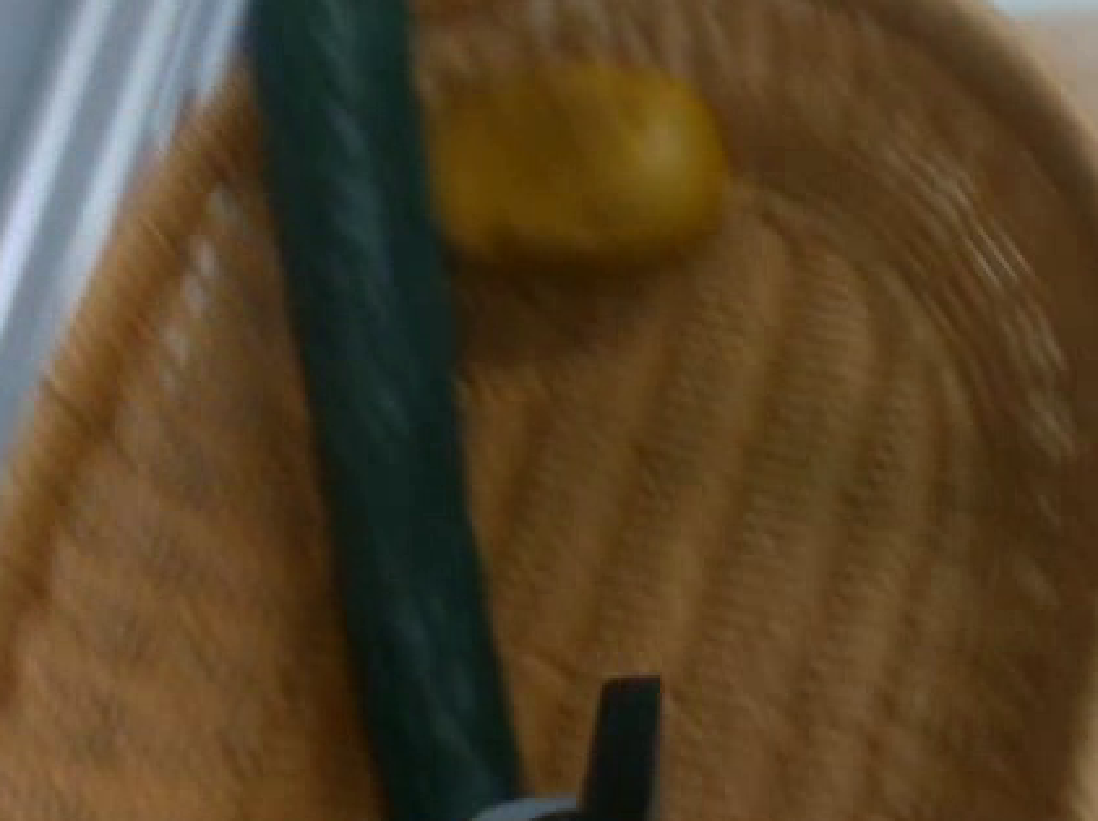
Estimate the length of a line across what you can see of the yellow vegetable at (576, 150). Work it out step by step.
True size ≈ 5.2 cm
Opposite edges: (569, 62), (587, 265)
Size in pixels = sqrt((587 - 569)^2 + (265 - 62)^2) = 204 px
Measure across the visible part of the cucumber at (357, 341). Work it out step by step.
True size ≈ 3.4 cm
Opposite edges: (300, 349), (450, 328)
Size in pixels = sqrt((450 - 300)^2 + (349 - 328)^2) = 151 px
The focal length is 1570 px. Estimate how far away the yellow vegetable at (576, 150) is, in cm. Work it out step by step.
Depth = focal length * true size / size in pixels = 1570 * 5.2 / 204 = 40.0 cm
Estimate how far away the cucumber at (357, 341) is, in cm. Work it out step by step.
Depth = focal length * true size / size in pixels = 1570 * 3.4 / 151 = 35.4 cm
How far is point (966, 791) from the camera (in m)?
0.365
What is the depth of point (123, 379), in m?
0.395
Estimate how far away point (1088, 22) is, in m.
0.452
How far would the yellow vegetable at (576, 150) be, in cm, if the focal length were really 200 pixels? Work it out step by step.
Depth = focal length * true size / size in pixels = 200 * 5.2 / 204 = 5.1 cm
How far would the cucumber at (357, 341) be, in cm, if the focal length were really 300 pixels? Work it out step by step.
Depth = focal length * true size / size in pixels = 300 * 3.4 / 151 = 6.8 cm
